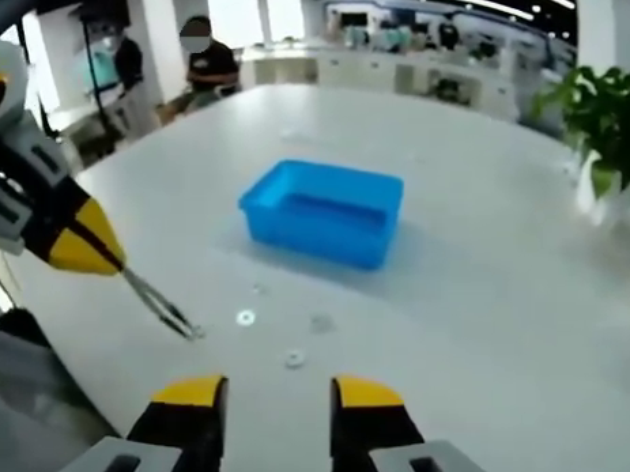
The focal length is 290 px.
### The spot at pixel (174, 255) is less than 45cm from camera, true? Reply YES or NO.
YES

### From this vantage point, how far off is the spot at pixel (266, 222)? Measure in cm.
The camera is 32.1cm from the spot at pixel (266, 222).

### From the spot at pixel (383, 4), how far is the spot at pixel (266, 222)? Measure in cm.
Roughly 597.5cm.

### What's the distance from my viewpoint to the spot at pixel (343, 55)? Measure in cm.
229.4cm from the camera.

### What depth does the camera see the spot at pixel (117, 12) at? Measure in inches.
About 42.8in from the camera.

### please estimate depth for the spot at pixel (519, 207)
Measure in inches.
15.8in, roughly.

